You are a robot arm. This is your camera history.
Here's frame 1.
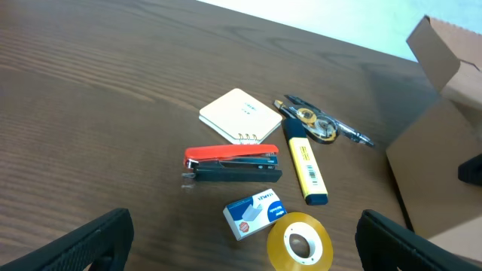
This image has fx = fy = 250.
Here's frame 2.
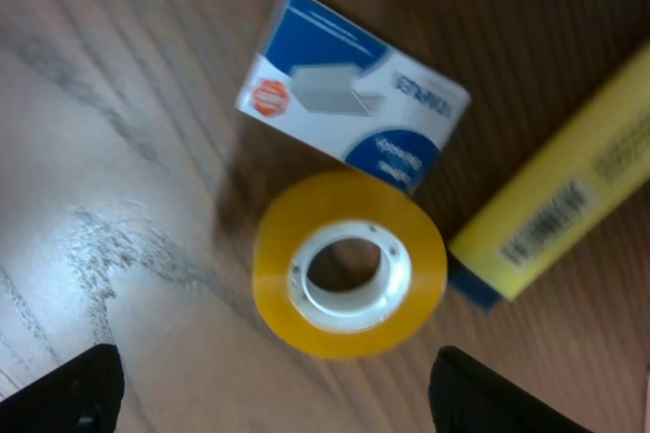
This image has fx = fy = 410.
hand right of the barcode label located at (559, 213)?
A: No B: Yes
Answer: A
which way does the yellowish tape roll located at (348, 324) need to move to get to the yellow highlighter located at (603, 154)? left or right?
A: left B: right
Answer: B
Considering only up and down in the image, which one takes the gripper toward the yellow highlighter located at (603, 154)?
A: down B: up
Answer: B
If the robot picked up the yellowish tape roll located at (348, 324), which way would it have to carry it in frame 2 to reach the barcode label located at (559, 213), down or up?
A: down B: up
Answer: B
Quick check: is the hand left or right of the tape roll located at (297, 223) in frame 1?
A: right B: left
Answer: B
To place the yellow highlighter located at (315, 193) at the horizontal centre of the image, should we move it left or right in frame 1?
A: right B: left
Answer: B
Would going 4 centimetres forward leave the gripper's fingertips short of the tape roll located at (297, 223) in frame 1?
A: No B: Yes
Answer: B
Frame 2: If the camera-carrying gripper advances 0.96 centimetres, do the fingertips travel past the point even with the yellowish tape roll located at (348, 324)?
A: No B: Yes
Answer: A
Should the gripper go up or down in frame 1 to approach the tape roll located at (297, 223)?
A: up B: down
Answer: B
